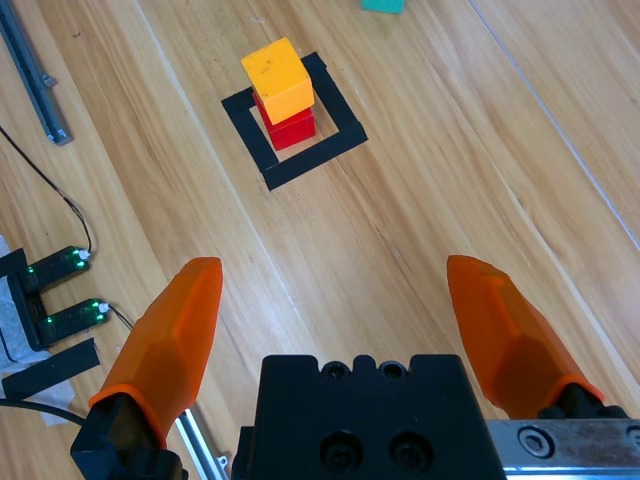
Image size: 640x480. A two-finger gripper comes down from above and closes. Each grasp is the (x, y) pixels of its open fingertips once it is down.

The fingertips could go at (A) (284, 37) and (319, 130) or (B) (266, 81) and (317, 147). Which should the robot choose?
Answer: A

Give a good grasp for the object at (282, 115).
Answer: [[246, 107], [317, 78]]

